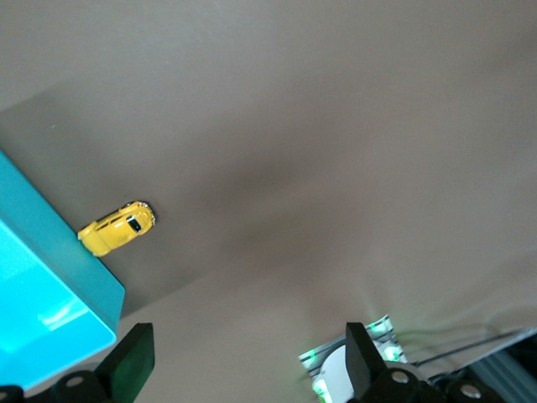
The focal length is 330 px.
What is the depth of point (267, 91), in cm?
43.9
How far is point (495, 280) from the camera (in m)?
0.66
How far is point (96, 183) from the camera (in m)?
0.45
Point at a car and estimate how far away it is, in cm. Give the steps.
Pixel: (117, 228)
Edges: (85, 246), (151, 209)
Apparent size = sqrt((151 - 85)^2 + (246 - 209)^2) = 76 px
Real size ≈ 11.0 cm
Depth = focal length * real size / apparent size = 330 * 11.0 / 76 = 47.8 cm
